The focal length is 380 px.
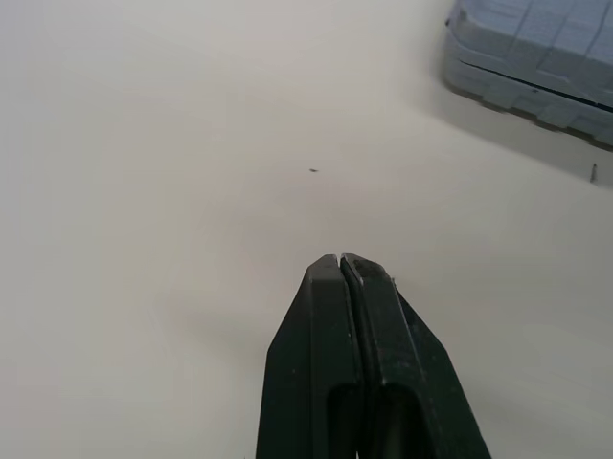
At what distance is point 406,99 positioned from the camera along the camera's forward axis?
188mm

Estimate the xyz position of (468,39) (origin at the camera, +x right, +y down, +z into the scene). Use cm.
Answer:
(6.7, -8.0, 15.7)

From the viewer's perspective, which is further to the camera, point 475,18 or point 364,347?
point 475,18

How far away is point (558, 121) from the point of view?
16.8 cm

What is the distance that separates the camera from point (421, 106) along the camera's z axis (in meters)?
0.187

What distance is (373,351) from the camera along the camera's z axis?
6.0 cm

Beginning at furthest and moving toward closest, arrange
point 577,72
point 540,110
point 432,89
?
point 432,89 > point 540,110 > point 577,72

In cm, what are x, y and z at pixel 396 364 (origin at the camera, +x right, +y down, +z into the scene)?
(1.3, 2.1, 5.8)

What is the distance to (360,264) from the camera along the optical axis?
8.0cm

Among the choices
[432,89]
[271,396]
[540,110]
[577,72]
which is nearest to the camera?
[271,396]

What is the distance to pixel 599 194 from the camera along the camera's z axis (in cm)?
16.7

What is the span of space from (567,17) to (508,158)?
58mm

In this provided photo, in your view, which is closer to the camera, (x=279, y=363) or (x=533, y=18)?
(x=279, y=363)

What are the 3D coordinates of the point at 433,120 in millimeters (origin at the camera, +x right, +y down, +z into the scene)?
(61, -54, 184)

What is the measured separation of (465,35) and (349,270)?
132 millimetres

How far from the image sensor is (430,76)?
0.629ft

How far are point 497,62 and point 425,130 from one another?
0.040 meters

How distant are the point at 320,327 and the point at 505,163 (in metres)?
0.150

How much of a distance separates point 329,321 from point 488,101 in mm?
163

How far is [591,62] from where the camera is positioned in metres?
0.142

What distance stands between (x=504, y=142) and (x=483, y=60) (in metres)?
0.040

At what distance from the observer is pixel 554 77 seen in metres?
0.152

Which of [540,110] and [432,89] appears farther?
[432,89]
